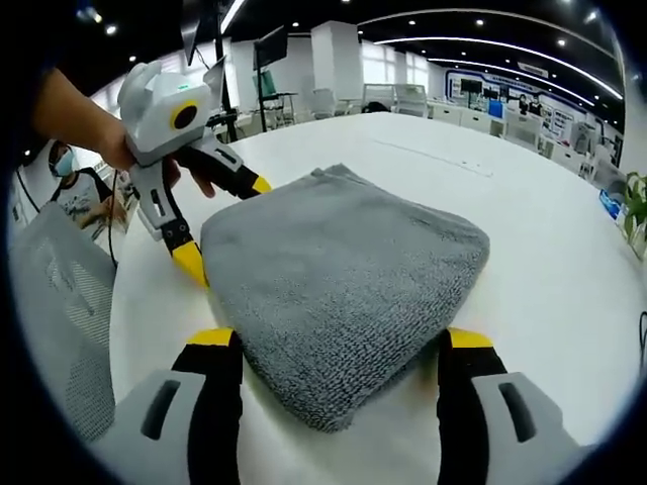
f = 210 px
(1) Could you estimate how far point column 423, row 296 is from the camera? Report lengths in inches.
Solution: Approximately 4.1 in.
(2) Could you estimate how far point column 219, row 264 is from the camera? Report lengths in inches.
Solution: Approximately 5.4 in.
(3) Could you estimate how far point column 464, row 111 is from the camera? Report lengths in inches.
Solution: Approximately 74.1 in.
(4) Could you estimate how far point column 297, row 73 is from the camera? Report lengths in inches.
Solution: Approximately 151.0 in.
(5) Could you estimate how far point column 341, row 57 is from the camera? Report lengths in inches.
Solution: Approximately 127.8 in.
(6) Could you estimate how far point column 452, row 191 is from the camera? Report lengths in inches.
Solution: Approximately 10.3 in.
